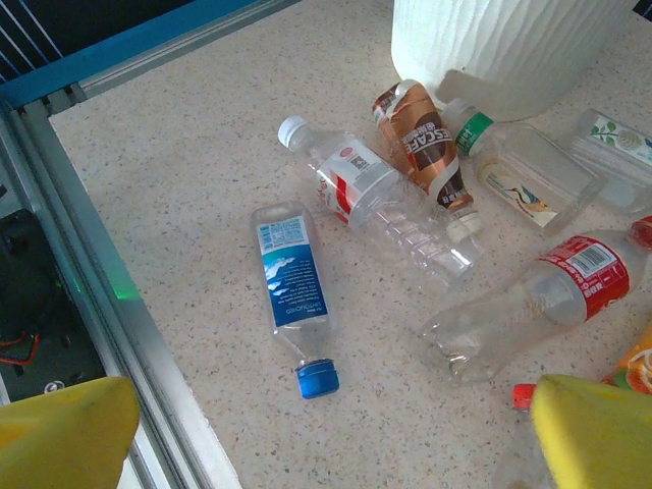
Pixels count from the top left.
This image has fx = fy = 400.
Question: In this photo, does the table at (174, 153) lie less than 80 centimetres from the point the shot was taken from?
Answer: yes

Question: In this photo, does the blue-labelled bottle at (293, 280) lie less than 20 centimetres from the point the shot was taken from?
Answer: no

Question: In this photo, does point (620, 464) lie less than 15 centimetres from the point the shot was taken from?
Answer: yes

